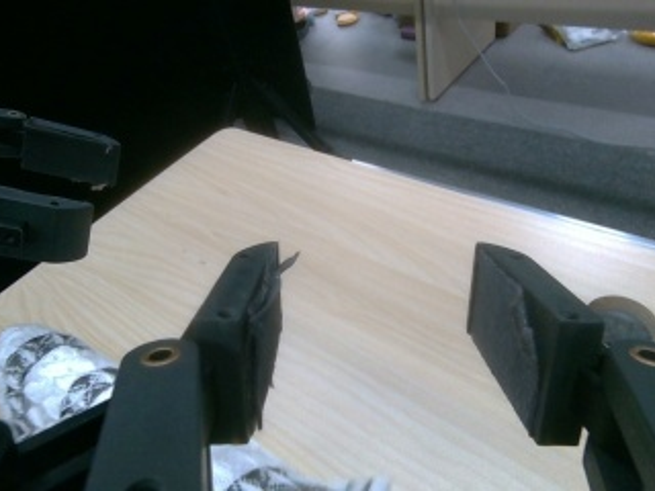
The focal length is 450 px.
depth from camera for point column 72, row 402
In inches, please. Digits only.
5.7
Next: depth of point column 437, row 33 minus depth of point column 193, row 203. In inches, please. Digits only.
40.5
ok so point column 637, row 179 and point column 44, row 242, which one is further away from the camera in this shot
point column 637, row 179
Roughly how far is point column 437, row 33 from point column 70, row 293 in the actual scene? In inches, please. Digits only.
59.5
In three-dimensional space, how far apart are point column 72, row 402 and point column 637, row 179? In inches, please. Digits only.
59.1
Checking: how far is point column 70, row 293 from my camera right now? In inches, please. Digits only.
18.7
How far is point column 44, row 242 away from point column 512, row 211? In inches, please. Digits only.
15.4
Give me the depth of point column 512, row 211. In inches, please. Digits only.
16.8
